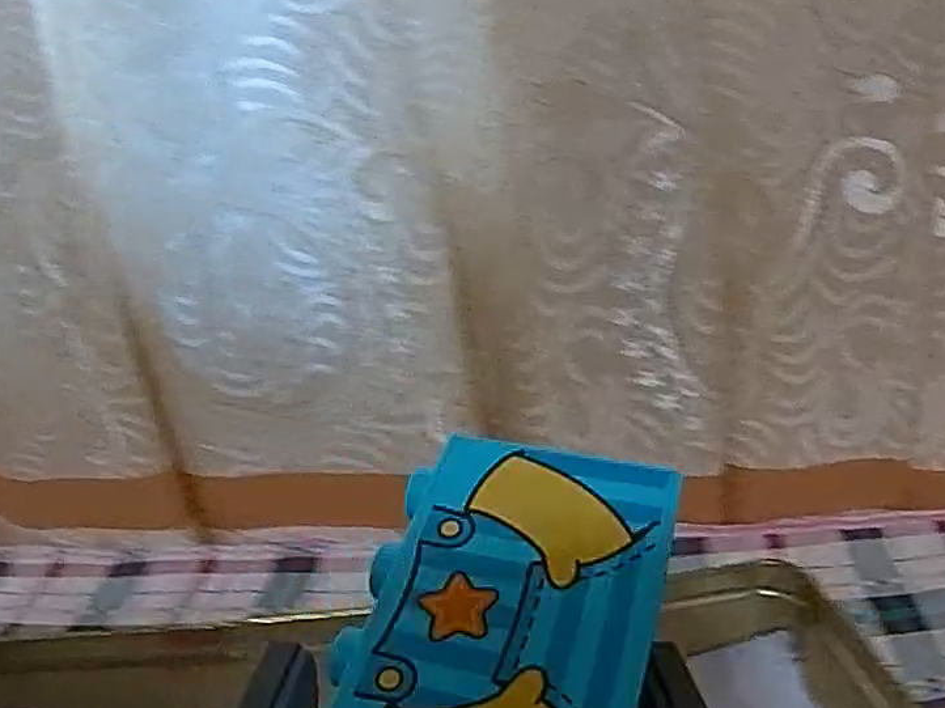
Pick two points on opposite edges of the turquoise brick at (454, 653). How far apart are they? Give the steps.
Actual size ≈ 3.9 cm
Edges: (352, 628), (639, 700)
Size in the image = √((639 - 352)² + (700 - 628)²) = 296 px
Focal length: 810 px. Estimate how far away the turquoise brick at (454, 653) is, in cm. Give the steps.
Depth = focal length × actual size / size in the image = 810 × 3.9 / 296 = 10.7 cm
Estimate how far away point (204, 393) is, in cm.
34.7
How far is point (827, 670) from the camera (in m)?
0.220
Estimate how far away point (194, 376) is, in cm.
34.3
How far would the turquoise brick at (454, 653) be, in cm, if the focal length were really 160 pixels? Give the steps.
Depth = focal length × actual size / size in the image = 160 × 3.9 / 296 = 2.1 cm
